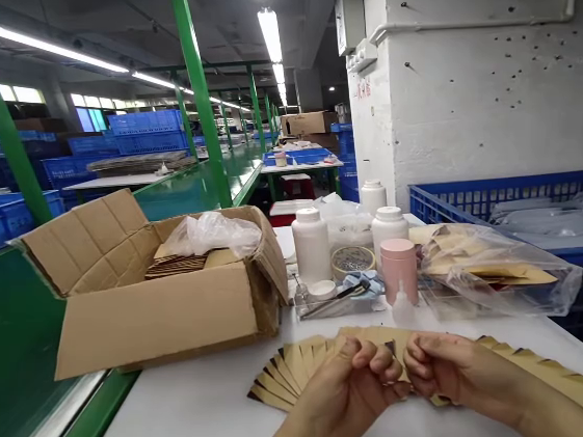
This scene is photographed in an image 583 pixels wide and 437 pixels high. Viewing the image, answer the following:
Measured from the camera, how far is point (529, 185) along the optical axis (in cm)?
114.5

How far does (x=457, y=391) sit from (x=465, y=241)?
0.342m

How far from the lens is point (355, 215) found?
2.329ft

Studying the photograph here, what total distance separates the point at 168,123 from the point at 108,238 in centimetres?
265.9

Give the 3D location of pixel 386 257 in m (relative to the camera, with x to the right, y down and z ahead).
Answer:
(0.155, 0.082, 0.546)

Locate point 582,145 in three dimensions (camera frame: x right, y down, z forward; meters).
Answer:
(1.050, -0.347, 1.092)

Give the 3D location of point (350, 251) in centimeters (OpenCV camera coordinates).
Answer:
(12.4, 9.1, 70.8)

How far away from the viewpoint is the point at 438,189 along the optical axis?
3.736 feet

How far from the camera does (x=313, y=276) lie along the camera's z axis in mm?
666

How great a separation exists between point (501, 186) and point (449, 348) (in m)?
1.068

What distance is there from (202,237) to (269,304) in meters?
0.205

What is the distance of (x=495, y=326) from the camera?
0.497 m

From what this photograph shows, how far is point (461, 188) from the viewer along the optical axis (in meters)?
1.134

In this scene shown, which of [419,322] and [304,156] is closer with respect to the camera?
[419,322]

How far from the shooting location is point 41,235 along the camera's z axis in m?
0.457

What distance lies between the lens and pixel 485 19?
88.2cm

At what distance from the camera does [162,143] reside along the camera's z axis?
303.1 cm

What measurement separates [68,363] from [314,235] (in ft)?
1.304

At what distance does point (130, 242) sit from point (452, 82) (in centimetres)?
109.7
